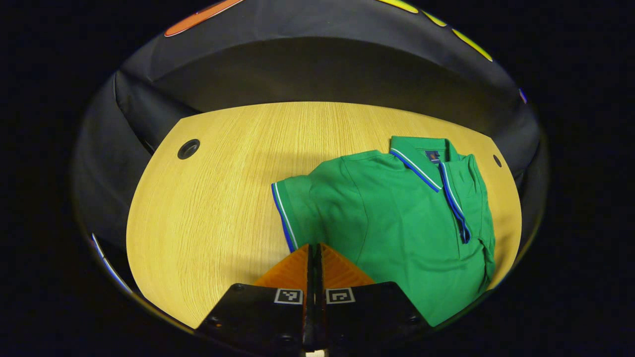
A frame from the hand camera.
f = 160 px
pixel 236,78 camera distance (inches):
8.5
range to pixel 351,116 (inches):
10.5
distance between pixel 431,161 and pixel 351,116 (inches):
6.7
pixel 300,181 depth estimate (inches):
7.6
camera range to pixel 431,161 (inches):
8.6
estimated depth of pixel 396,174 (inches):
8.0
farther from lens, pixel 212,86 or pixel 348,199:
pixel 212,86
